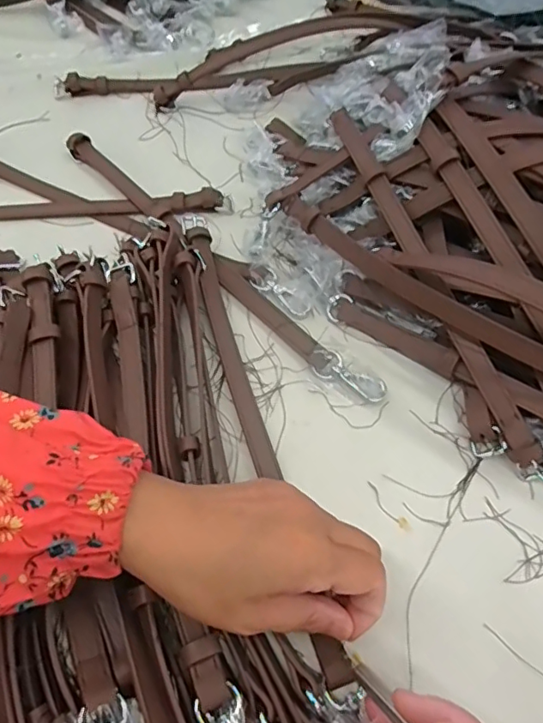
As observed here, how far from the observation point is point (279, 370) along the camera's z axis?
383mm

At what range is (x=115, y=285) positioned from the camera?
37.6 centimetres

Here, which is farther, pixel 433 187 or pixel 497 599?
pixel 433 187

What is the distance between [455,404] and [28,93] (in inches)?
20.30

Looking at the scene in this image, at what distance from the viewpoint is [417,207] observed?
1.277ft

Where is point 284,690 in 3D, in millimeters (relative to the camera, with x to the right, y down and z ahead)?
(7, 169, 265)

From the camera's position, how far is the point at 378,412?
367 millimetres

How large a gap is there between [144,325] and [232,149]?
0.225 metres

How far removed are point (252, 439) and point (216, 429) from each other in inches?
1.01

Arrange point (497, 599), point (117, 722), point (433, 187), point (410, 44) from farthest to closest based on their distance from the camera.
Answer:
point (410, 44)
point (433, 187)
point (497, 599)
point (117, 722)

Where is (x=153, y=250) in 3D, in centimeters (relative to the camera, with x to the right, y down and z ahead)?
(-8.9, -8.3, 39.3)

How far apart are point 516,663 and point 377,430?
0.506 feet

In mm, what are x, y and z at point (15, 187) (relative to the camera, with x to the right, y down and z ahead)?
(-227, -154, 468)

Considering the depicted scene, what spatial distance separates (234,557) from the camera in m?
0.246

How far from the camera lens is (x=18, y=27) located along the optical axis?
0.600 meters

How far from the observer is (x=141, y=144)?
513 mm

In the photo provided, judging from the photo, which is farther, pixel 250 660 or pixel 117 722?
pixel 250 660

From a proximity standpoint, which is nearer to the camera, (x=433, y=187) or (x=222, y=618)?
(x=222, y=618)

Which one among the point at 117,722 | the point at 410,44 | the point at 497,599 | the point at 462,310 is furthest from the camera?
the point at 410,44

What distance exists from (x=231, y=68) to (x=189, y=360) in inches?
14.41

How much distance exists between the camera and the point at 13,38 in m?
0.589

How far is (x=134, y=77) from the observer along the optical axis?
569 mm

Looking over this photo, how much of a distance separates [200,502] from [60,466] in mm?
71
